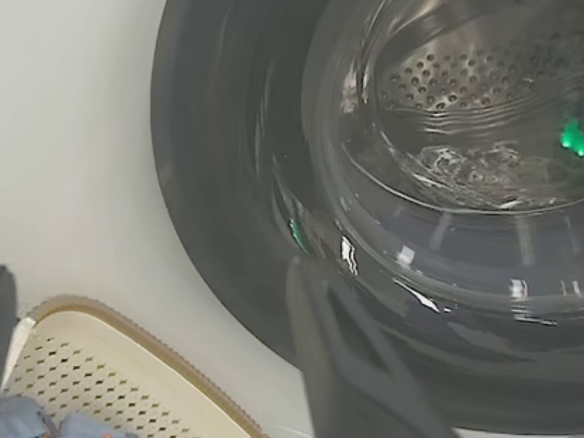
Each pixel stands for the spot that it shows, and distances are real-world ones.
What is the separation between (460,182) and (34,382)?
0.358 metres

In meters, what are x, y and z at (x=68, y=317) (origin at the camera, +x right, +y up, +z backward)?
(-0.162, -0.073, -0.495)

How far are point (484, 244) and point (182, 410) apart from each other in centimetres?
26.8

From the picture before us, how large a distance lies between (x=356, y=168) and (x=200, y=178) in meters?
0.123

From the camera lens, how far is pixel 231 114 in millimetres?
402

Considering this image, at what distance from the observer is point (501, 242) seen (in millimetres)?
539

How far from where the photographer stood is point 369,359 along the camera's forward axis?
0.092 m

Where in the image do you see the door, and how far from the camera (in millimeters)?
(241, 92), 393 millimeters

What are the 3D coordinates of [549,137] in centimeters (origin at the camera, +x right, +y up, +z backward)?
(17.2, 5.6, -50.5)

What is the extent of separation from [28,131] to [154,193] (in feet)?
0.310

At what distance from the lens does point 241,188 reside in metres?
0.436

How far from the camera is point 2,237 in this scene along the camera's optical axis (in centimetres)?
50.5

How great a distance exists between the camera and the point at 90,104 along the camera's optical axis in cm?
42.6

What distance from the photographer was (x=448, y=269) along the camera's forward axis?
1.742 ft

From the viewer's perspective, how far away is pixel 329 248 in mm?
487
